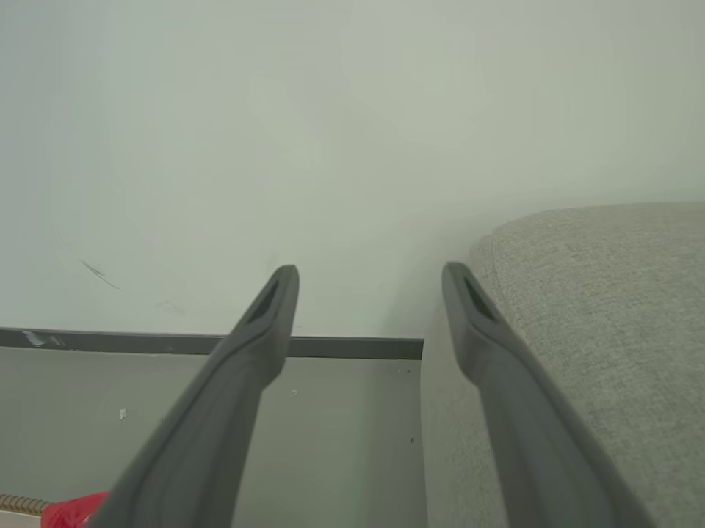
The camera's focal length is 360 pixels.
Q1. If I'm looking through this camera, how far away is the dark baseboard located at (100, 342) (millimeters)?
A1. 602 millimeters.

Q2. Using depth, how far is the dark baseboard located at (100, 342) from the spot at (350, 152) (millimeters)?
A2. 544 millimeters.

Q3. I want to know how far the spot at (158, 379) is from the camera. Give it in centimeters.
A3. 56.3 centimeters.

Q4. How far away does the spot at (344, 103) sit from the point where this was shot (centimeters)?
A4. 33.2 centimeters.

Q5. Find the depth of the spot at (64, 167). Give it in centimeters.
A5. 40.2 centimeters.

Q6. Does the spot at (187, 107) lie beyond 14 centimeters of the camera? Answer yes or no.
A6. Yes.

